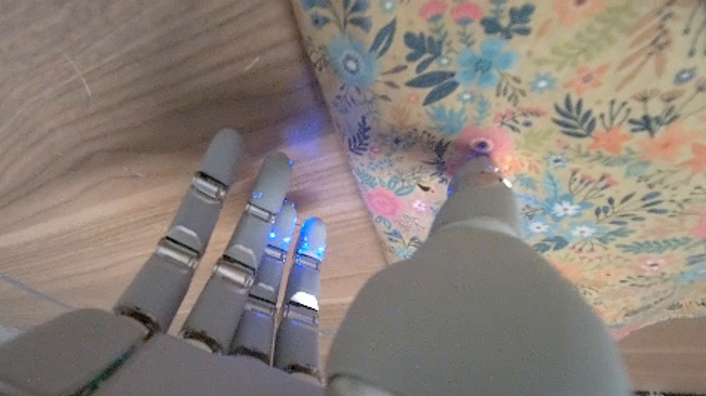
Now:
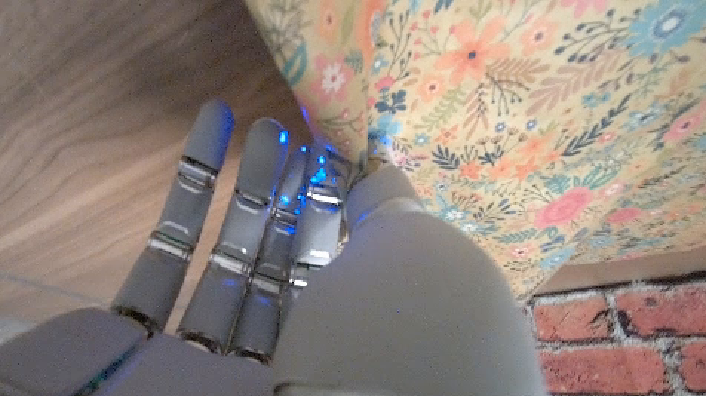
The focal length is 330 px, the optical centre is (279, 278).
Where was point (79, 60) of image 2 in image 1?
[137, 65]
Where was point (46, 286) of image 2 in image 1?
[40, 293]
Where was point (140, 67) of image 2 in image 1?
[199, 84]
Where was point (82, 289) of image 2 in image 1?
[76, 303]
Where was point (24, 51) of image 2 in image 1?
[82, 46]
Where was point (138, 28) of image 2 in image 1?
[208, 44]
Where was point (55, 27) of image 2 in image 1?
[121, 27]
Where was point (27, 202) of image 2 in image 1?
[43, 202]
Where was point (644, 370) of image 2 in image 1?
out of view
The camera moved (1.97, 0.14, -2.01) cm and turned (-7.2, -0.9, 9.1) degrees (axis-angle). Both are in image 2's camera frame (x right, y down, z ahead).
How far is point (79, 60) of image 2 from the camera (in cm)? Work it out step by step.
Same point in image 1: (137, 65)
Lens distortion: small, but non-square pixels can throw off triangulation
Depth ≈ 15.6 cm
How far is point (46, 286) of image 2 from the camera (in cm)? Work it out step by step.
Same point in image 1: (40, 293)
Lens distortion: small
Corrected for the turn = (40, 293) rotated by (7.2, 0.9, -9.1) degrees = (51, 288)
Disparity in x = 51 - 46 = 5 px, too small to triangulate
Depth ≈ 44.4 cm
